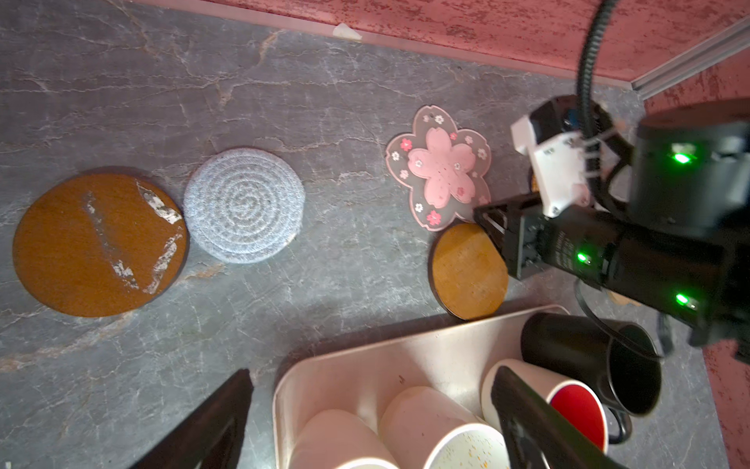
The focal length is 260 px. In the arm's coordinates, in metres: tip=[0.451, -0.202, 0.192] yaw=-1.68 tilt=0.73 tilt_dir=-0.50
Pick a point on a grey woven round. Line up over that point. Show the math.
Grey woven round: pixel (243, 192)
Going straight down, the gripper lands at: (314, 322)
Gap right in the image ≈ -0.073 m
Gap up in the image ≈ 0.117 m
Image right, in the arm's axes = (cos(yaw), sin(yaw)) = (cos(-1.68), sin(-1.68)) = (-0.109, -0.994)
Image up, in the arm's axes = (-sin(yaw), cos(yaw)) = (0.994, -0.109)
Move = gap right × image right + gap up × image up = -0.073 × (-0.109, -0.994) + 0.117 × (0.994, -0.109) = (0.124, 0.060) m
Target = tip + move = (0.451, -0.202) + (0.124, 0.060) = (0.575, -0.142) m
Length of the move = √(0.124² + 0.060²) = 0.138 m
Already lined up (within 0.02 m)? 0.138 ≥ 0.02, so no
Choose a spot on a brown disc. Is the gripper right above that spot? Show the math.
Brown disc: pixel (100, 241)
Going straight down, the gripper lands at: (314, 322)
Gap right in the image ≈ -0.173 m
Gap up in the image ≈ 0.067 m
Image right, in the arm's axes = (cos(yaw), sin(yaw)) = (cos(-1.68), sin(-1.68)) = (-0.109, -0.994)
Image up, in the arm's axes = (-sin(yaw), cos(yaw)) = (0.994, -0.109)
Move = gap right × image right + gap up × image up = -0.173 × (-0.109, -0.994) + 0.067 × (0.994, -0.109) = (0.085, 0.165) m
Target = tip + move = (0.451, -0.202) + (0.085, 0.165) = (0.536, -0.037) m
Length of the move = √(0.085² + 0.165²) = 0.186 m
Lined up (within 0.02 m)? 0.186 ≥ 0.02, so no
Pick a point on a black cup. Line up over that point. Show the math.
Black cup: pixel (566, 346)
Going straight down, the gripper lands at: (314, 322)
Gap right in the image ≈ 0.263 m
Gap up in the image ≈ -0.028 m
Image right, in the arm's axes = (cos(yaw), sin(yaw)) = (cos(-1.68), sin(-1.68)) = (-0.109, -0.994)
Image up, in the arm's axes = (-sin(yaw), cos(yaw)) = (0.994, -0.109)
Move = gap right × image right + gap up × image up = 0.263 × (-0.109, -0.994) + (-0.028) × (0.994, -0.109) = (-0.056, -0.258) m
Target = tip + move = (0.451, -0.202) + (-0.056, -0.258) = (0.395, -0.460) m
Length of the move = √((-0.056)² + (-0.258)²) = 0.264 m
Already lined up (within 0.02 m)? 0.264 ≥ 0.02, so no
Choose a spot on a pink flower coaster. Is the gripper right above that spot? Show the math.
Pink flower coaster: pixel (438, 158)
Going straight down, the gripper lands at: (314, 322)
Gap right in the image ≈ 0.148 m
Gap up in the image ≈ 0.183 m
Image right, in the arm's axes = (cos(yaw), sin(yaw)) = (cos(-1.68), sin(-1.68)) = (-0.109, -0.994)
Image up, in the arm's axes = (-sin(yaw), cos(yaw)) = (0.994, -0.109)
Move = gap right × image right + gap up × image up = 0.148 × (-0.109, -0.994) + 0.183 × (0.994, -0.109) = (0.166, -0.167) m
Target = tip + move = (0.451, -0.202) + (0.166, -0.167) = (0.617, -0.369) m
Length of the move = √(0.166² + (-0.167)²) = 0.235 m
Lined up (within 0.02 m)? 0.235 ≥ 0.02, so no
